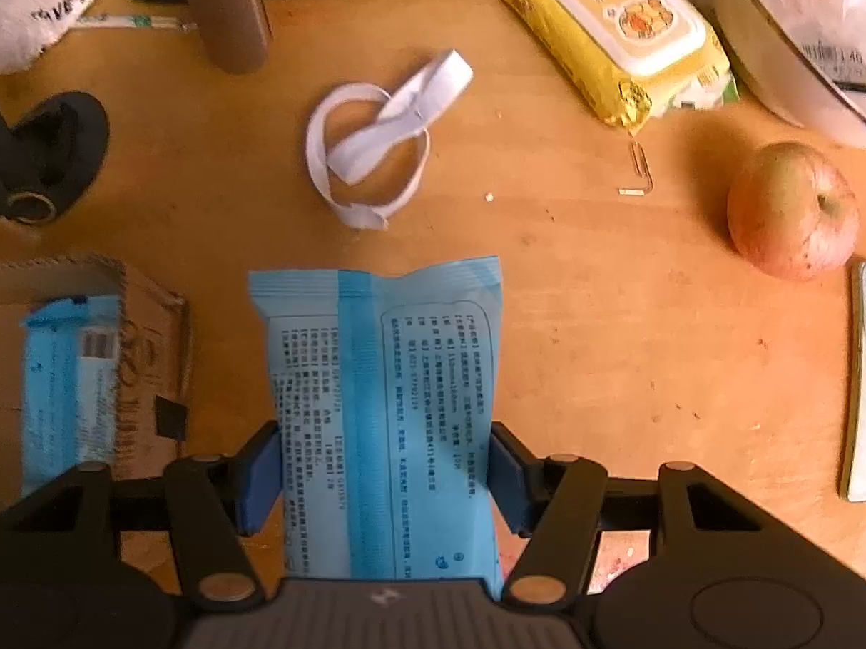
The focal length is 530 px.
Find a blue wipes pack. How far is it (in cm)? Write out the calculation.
Position in the image: (381, 371)
Opposite edges: (279, 426), (489, 426)
Size in pixels = 489 − 279 = 210 px
Actual size ≈ 4.9 cm
Distance = focal length × actual size ÷ size in pixels = 530 × 4.9 ÷ 210 = 12.4 cm
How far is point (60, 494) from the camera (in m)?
0.071
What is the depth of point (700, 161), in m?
0.266
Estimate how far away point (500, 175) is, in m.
0.267
